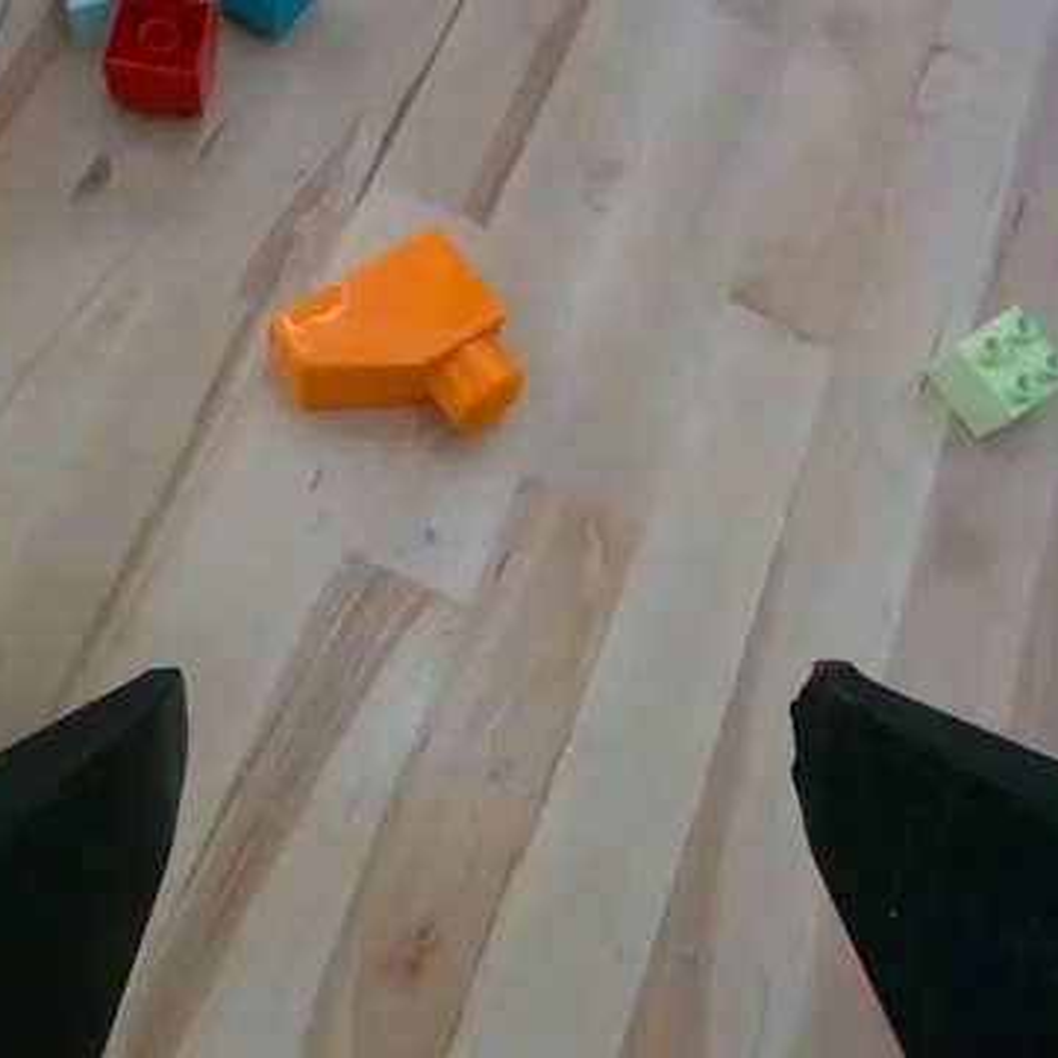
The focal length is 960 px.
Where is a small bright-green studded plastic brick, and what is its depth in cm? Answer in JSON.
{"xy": [1006, 368], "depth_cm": 32.1}
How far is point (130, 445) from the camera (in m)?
0.30
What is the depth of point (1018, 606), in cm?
31.8
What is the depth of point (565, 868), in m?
0.28
